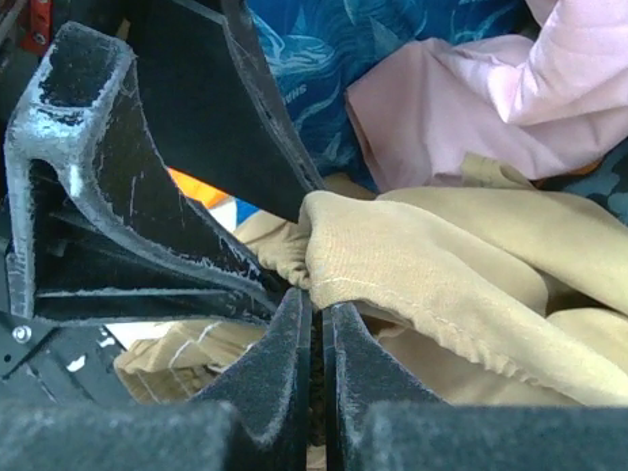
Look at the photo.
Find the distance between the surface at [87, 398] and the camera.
~44.3 cm
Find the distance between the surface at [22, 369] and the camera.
~45.7 cm
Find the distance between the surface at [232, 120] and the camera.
~16.3 cm
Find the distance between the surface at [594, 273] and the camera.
~25.6 cm
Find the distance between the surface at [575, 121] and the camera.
~29.1 cm
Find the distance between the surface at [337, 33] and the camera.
~34.4 cm
